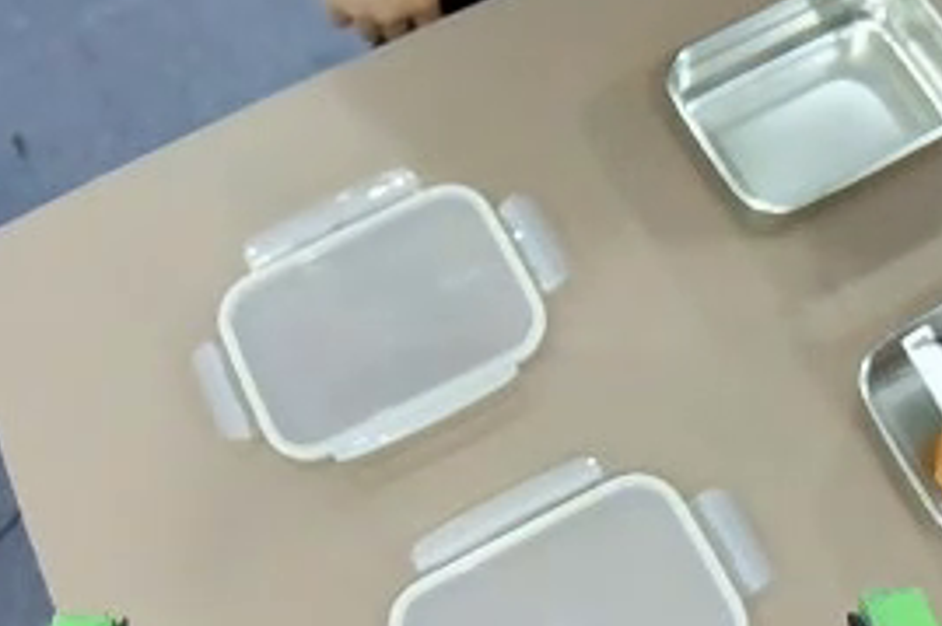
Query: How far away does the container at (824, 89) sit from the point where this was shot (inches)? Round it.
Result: 33 in
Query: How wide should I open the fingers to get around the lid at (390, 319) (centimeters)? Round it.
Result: 19 cm
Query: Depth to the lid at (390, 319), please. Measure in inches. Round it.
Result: 31 in
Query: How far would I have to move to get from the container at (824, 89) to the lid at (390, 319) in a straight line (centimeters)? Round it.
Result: 33 cm
